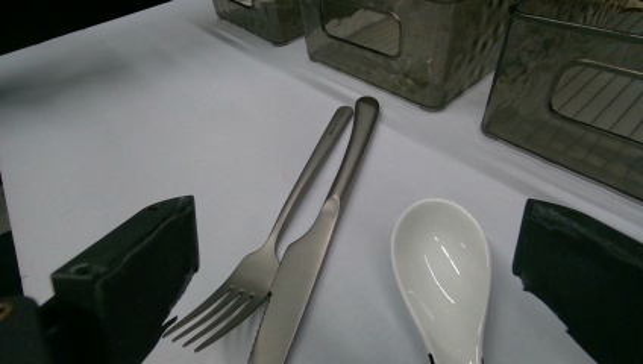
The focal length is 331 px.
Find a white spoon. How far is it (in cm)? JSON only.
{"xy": [441, 273], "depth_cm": 14.3}
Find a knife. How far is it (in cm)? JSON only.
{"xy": [319, 243], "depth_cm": 17.1}
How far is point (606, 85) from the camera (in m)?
0.232
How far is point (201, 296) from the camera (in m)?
0.160
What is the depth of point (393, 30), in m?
0.336
